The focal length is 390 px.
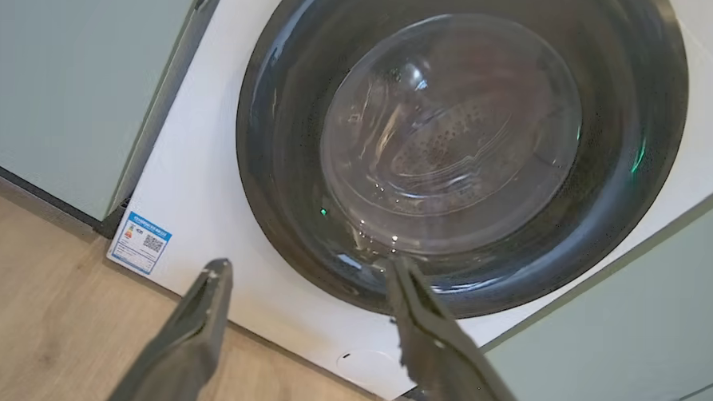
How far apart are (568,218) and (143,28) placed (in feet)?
1.783

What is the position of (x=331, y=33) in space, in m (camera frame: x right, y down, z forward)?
(-0.025, -0.164, 0.391)

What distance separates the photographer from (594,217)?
492 millimetres

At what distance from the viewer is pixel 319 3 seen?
0.369m

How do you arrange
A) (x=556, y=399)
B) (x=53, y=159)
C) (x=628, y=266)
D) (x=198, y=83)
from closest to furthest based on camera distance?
1. (x=198, y=83)
2. (x=53, y=159)
3. (x=628, y=266)
4. (x=556, y=399)

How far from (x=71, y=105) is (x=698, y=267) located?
890 millimetres

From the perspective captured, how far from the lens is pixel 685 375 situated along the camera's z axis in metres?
0.747

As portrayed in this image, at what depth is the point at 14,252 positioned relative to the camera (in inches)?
20.85

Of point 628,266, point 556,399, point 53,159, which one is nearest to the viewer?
point 53,159

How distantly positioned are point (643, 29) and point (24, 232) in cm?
83.6

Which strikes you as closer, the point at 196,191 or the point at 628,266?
the point at 196,191

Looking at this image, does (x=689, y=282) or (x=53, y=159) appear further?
(x=689, y=282)

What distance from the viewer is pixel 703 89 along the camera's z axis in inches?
17.18

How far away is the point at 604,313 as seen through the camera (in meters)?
0.638

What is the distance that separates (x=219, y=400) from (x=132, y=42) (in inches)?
20.24

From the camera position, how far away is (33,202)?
603 mm

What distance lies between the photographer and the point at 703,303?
2.079 ft

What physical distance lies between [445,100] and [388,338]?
0.399 meters

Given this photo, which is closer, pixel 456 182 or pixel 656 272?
pixel 456 182

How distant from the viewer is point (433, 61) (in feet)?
1.435

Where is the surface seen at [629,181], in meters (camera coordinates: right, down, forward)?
(0.309, -0.021, 0.467)

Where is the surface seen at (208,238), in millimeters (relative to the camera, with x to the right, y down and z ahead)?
(-215, 56, 554)

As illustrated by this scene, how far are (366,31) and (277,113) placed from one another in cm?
12.5
